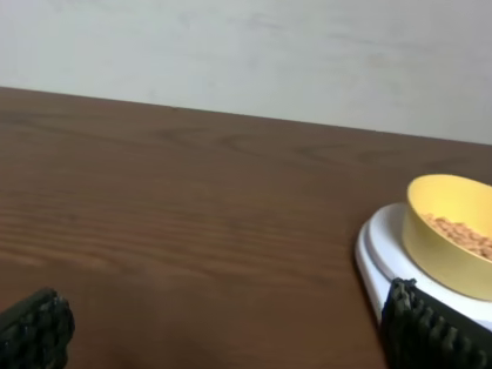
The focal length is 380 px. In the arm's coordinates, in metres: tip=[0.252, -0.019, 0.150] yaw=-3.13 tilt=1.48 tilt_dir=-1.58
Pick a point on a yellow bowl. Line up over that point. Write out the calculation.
Yellow bowl: at (456, 198)
Going straight down, the gripper lands: below the picture
Offset right in the picture ≈ 0.232 m
Offset up in the picture ≈ 0.228 m
Picture right, in the arm's axes = (cos(yaw), sin(yaw)) = (cos(-3.13), sin(-3.13)) = (-1.000, -0.012)
Picture up, in the arm's axes = (-sin(yaw), cos(yaw)) = (0.012, -1.000)
Move = offset right × picture right + offset up × picture up = 0.232 × (-1.000, -0.012) + 0.228 × (0.012, -1.000) = (-0.229, -0.231) m
New position = tip + move = (0.252, -0.019) + (-0.229, -0.231) = (0.023, -0.250) m
Distance to move = √((-0.229)² + (-0.231)²) = 0.325 m
Lined up already (within 0.02 m)? 0.325 ≥ 0.02, so no
